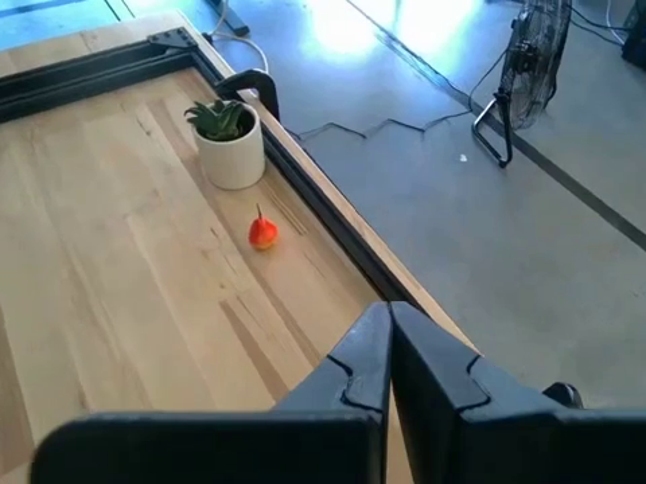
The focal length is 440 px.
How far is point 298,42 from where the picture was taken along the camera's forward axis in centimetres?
237.3

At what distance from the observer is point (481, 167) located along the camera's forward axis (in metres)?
1.80

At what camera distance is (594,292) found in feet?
4.71

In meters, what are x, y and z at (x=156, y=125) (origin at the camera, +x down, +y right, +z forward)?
(-0.158, -0.224, 0.604)

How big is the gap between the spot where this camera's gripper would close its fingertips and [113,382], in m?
0.37

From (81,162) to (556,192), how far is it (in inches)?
67.28

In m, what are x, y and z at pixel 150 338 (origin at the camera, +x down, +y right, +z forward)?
(0.091, -0.163, 0.421)

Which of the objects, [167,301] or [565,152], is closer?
[167,301]

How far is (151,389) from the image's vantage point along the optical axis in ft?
1.29

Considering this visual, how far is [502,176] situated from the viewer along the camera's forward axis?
1.77m

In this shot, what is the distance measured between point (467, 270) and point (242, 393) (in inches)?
49.12

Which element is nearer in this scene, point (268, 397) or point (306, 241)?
point (268, 397)

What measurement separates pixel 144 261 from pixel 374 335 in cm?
43.8

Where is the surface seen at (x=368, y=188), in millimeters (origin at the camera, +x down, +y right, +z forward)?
(-211, 183, 1725)

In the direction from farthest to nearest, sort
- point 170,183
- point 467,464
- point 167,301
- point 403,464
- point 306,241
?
point 170,183, point 306,241, point 167,301, point 403,464, point 467,464

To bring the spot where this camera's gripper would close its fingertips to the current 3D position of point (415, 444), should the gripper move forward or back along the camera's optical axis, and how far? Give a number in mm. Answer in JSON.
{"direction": "back", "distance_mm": 29}

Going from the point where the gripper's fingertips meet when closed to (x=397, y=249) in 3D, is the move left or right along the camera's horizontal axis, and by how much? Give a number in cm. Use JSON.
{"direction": "right", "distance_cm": 25.3}

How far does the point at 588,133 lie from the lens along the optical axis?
1.94 meters

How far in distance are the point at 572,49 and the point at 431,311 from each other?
103.26 inches

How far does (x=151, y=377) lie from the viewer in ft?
1.31

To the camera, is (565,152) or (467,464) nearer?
(467,464)

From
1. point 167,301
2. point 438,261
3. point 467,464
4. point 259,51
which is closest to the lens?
point 467,464

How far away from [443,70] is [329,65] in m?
0.60

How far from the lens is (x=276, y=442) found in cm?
3.4

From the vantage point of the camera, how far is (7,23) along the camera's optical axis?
240.8cm

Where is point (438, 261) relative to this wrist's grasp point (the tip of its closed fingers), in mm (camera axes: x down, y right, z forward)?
(50, 391, 1409)

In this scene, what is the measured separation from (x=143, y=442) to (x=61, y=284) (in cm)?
49.2
